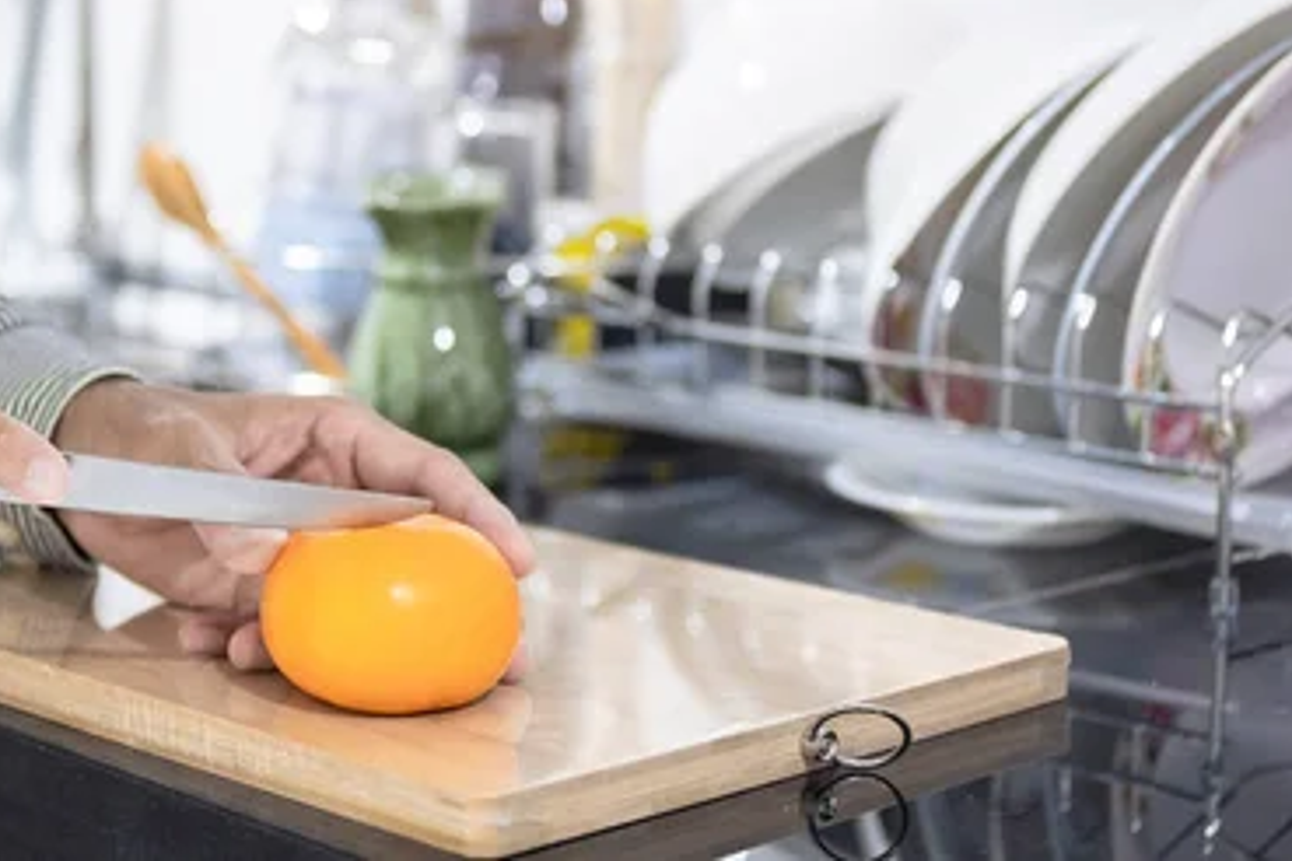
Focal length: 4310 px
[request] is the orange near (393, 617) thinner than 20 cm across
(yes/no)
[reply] Yes.
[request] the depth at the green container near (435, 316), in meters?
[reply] It's 1.739 m away.
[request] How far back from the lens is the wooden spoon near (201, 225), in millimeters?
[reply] 1826 mm.
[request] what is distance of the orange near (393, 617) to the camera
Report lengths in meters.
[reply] 1.359 m from the camera.
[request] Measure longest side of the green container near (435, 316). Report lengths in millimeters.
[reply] Estimated 124 mm.
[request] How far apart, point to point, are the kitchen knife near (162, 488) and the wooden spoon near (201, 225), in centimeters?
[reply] It comes to 46.3 cm.
